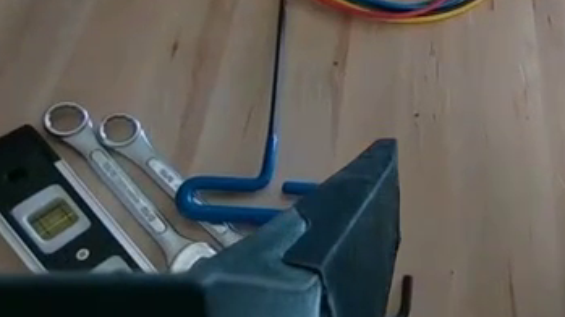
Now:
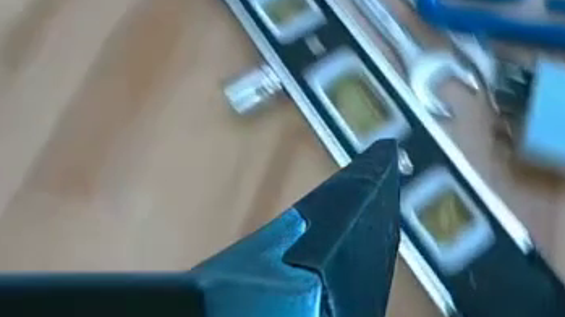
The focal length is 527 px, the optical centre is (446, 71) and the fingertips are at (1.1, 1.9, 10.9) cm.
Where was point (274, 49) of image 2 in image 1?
[39, 260]
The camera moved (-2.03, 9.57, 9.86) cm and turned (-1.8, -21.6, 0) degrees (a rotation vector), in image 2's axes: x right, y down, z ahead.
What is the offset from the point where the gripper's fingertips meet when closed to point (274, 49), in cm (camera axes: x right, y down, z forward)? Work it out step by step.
In image 1: (39, 260)
Lens distortion: small
Corrected for the turn = (39, 260) rotated by (1.8, 21.6, 0) degrees = (296, 210)
Shift in y = 210 - 49 = 161 px
Pixels from centre = 210 - 71 = 139 px
Depth = (focal length · move down - pixels from centre · move ahead) / shift = (527 · 9.57 - 139 · 9.86) / 161 = (5043.39 - 1370.54) / 161 = 3672.85 / 161 = 22.8 cm
Right of the camera = (x - centre x) · depth / focal length = (274 - 446) · 22.8 / 527 = -7.4 cm
Down from the camera = (y - centre y) · depth / focal length = (49 - 71) · 22.8 / 527 = -1.0 cm
Offset = (right, down, depth) - fingertips = (-7.4, -1.0, 22.8) - (1.1, 1.9, 10.9) = (-8.5, -2.9, 11.9) cm
Would closing now pinch that exact spot? no
